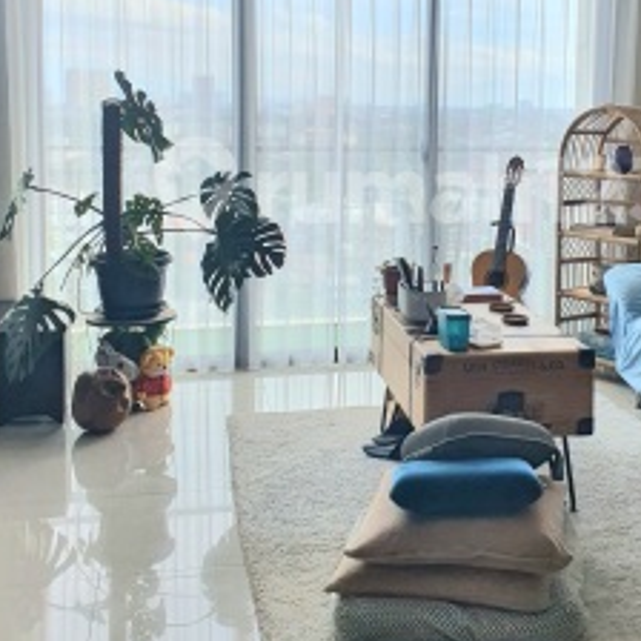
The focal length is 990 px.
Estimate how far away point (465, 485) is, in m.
2.57
